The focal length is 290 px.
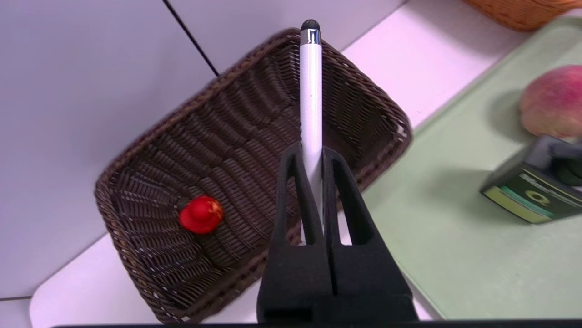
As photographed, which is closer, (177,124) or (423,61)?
(177,124)

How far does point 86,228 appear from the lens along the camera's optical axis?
385mm

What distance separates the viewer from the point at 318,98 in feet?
0.387

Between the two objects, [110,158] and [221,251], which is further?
[221,251]

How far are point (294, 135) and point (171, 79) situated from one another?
0.168 m

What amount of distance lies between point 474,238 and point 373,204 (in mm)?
111

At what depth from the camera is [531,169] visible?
0.237 metres

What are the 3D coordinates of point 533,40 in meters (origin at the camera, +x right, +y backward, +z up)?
(0.311, -0.372, 0.161)

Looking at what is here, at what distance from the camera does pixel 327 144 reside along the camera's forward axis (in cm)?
38.2

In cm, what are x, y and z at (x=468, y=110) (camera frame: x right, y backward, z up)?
(22.1, -36.3, 6.9)

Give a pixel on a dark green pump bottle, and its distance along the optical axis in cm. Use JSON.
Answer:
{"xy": [527, 191], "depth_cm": 26.0}

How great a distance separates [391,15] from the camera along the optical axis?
44.4 cm

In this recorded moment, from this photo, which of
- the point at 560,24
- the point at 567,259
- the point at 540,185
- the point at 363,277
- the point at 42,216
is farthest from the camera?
the point at 560,24

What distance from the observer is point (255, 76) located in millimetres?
346

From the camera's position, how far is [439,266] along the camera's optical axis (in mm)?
312

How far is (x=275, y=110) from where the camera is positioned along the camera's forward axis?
1.322 feet

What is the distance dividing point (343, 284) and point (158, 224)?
325 millimetres

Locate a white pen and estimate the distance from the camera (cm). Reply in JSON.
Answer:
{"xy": [311, 81], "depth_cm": 11.6}

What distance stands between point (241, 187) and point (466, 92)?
31.1 cm
